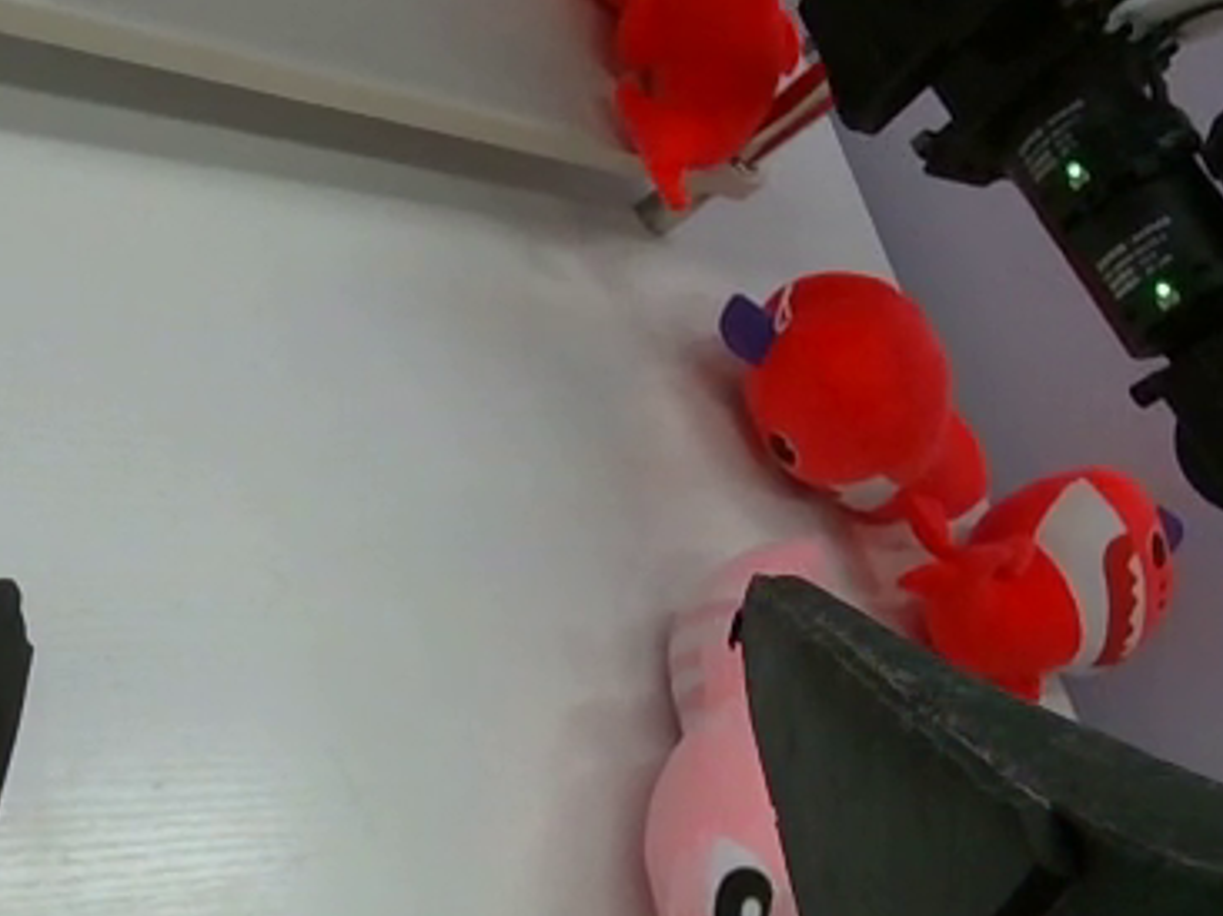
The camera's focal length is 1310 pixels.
Against the red toy at column 850, row 379, is the pink toy at column 716, row 874 down or up in the picture?
Down
Is the width of the red toy at column 850, row 379 smaller than 7.3 centimetres? Return a boolean.
False
left or right: which way must the red toy at column 850, row 379 shift to be centred horizontally in the frame?
Left
